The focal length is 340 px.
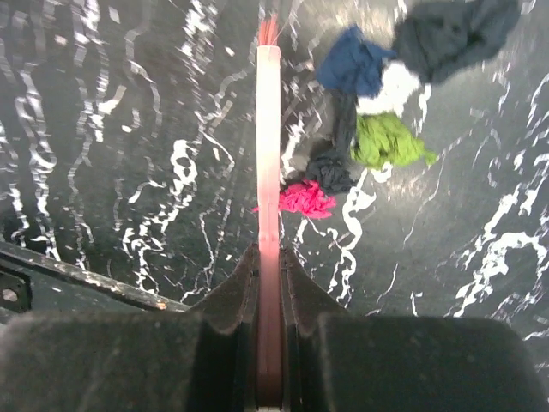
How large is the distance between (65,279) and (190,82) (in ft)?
1.028

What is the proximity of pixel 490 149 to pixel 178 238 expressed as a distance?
0.996 ft

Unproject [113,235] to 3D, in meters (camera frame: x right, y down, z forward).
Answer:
(-0.183, 0.030, 0.380)

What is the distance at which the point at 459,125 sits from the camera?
0.265 metres

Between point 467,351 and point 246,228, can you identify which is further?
point 246,228

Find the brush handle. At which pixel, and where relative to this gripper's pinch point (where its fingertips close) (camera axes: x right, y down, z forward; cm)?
(268, 154), offset (-0.1, -4.0, -2.5)

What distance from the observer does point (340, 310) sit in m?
0.082

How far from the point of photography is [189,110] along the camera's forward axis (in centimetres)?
30.0

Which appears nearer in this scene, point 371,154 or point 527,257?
point 371,154

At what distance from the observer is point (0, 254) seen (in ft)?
1.408

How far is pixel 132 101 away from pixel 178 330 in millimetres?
319

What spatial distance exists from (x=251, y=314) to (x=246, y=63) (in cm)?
24.4

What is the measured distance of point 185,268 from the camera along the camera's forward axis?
1.249 ft

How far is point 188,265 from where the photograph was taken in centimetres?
37.8

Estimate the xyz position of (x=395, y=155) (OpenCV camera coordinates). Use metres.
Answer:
(0.097, -0.043, 0.269)

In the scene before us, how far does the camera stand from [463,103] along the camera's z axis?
258mm

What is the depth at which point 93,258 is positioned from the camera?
15.78 inches

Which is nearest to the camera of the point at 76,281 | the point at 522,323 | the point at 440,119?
the point at 440,119
